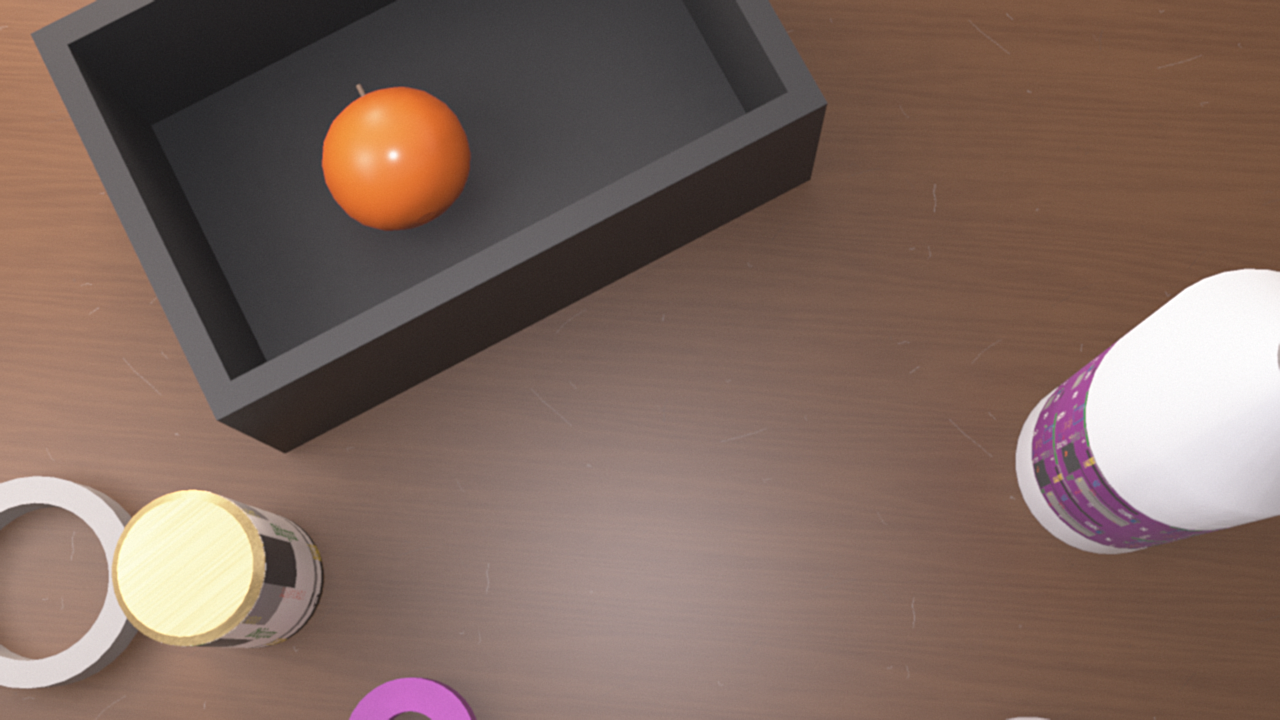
(1) What's the depth to the can near (215, 573)?
Solution: ~70.8 centimeters.
(2) What's the depth to pixel (528, 66)?
Solution: ~86.8 centimeters.
(3) What's the depth to pixel (185, 271)?
Solution: ~75.3 centimeters.
(4) What's the depth to pixel (1056, 469)?
Solution: ~73.8 centimeters.
